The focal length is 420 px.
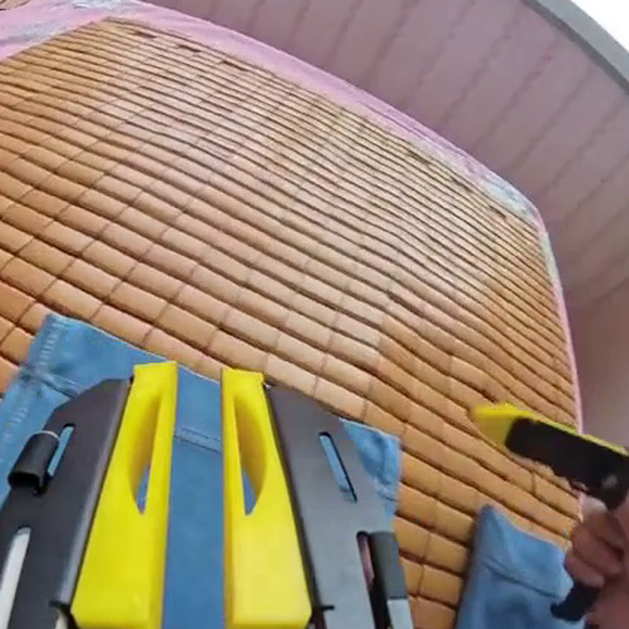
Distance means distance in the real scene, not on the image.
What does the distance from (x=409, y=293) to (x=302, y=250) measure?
0.113 meters

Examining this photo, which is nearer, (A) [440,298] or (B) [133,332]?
(B) [133,332]

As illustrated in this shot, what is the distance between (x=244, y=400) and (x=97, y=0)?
3.095ft

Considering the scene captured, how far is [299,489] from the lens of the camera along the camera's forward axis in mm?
81

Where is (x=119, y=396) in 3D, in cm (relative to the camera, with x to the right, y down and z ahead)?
(-4.8, 2.0, 9.5)

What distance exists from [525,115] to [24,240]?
140.7 cm

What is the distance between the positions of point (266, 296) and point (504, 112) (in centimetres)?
125.4

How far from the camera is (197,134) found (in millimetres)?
435

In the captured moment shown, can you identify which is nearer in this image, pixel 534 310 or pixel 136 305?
pixel 136 305

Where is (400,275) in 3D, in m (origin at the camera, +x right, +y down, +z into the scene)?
(0.087, -0.039, 0.424)

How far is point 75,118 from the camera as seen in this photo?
37.5cm

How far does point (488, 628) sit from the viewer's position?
0.235 m

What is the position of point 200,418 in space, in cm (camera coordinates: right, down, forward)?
(-6.9, 6.3, 24.4)

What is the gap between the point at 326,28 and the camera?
115.4 cm

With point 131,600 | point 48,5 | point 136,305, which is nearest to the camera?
point 131,600

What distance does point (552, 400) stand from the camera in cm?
43.4

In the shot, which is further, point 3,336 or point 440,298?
point 440,298

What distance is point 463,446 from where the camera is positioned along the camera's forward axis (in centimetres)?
33.2

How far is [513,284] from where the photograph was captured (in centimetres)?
53.9

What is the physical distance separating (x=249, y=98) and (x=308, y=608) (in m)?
0.600

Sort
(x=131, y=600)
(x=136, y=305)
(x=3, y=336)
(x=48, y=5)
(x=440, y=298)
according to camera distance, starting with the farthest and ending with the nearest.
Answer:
1. (x=48, y=5)
2. (x=440, y=298)
3. (x=136, y=305)
4. (x=3, y=336)
5. (x=131, y=600)

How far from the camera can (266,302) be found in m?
0.327

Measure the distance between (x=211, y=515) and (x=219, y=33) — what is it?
0.806 m
